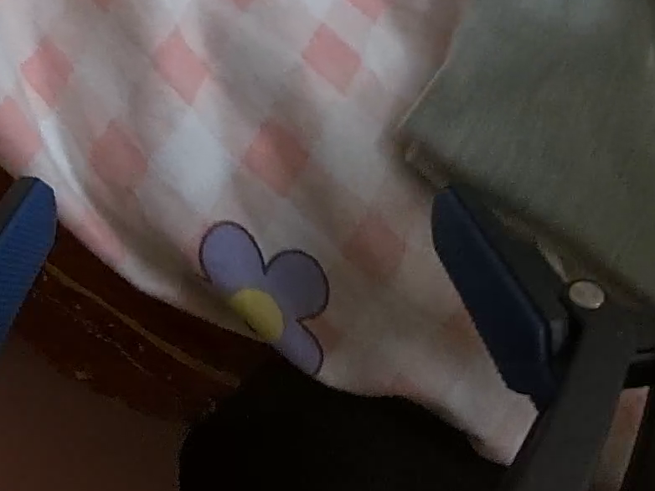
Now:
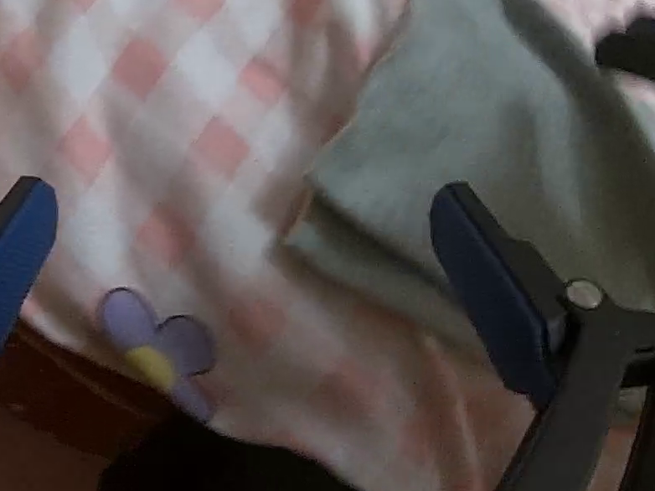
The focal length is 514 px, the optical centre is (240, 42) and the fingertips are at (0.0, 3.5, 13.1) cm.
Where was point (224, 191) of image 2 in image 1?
[338, 106]
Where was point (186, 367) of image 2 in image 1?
[295, 310]
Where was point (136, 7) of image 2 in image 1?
out of view
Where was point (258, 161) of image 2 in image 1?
[370, 73]
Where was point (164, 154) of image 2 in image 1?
[270, 67]
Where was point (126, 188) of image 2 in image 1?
[228, 108]
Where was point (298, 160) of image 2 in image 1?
[409, 76]
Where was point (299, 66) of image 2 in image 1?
out of view
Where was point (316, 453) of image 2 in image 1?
[434, 399]
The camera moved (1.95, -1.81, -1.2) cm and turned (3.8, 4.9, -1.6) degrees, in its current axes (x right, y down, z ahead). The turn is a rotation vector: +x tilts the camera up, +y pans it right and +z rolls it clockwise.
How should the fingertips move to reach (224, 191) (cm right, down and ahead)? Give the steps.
In image 1: (338, 106)
Lens distortion: small
Corrected for the turn = (338, 106) rotated by (-3.8, -4.9, 1.6) degrees = (292, 142)
Disparity in x = 292 - 224 = 68 px
Pixels from centre = 292 - 240 = 52 px
Depth = (focal length * move right - pixels from centre * move ahead) / disparity = (514 * 1.95 - 52 * (-1.2)) / 68 = (1002.3 - (-62.4)) / 68 = 1064.7 / 68 = 15.7 cm
Right of the camera = (x - centre x) * depth / focal length = (224 - 240) * 15.7 / 514 = -0.5 cm
Down from the camera = (y - centre y) * depth / focal length = (191 - 42) * 15.7 / 514 = 4.6 cm
Offset = (right, down, depth) - fingertips = (-0.5, 4.6, 15.7) - (0.0, 3.5, 13.1) = (-0.5, 1.1, 2.6) cm
If I closed now, would that point be between the fingertips? no
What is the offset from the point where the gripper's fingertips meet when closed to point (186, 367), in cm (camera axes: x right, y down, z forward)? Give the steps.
In image 1: (295, 310)
Lens distortion: too large to triangulate
Depth by eye ~ 13.9 cm
Right of the camera ~ -1.7 cm
Down from the camera ~ 10.3 cm
Offset = (right, down, depth) - fingertips = (-1.7, 10.3, 13.9) - (0.0, 3.5, 13.1) = (-1.7, 6.8, 0.8) cm
If I closed now, would that point be between the fingertips? no
